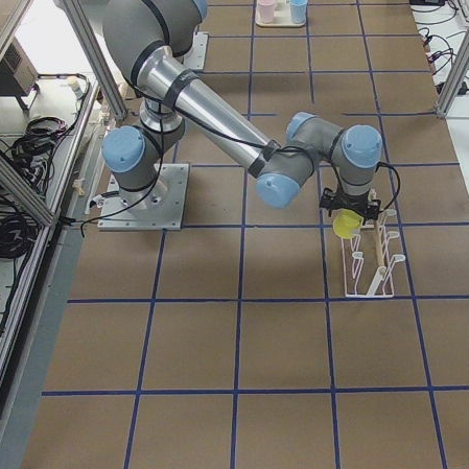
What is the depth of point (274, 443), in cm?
88.8
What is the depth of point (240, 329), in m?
1.024
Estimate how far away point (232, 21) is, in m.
1.711
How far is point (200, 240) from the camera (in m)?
1.157
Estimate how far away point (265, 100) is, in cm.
145.8
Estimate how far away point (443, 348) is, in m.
0.994
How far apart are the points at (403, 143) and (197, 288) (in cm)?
85.7
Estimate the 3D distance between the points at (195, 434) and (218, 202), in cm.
66.3
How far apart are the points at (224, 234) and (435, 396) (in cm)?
71.6
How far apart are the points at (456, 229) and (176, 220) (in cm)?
85.5
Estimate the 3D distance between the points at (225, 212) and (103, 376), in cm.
56.2
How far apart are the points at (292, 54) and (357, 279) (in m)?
1.033
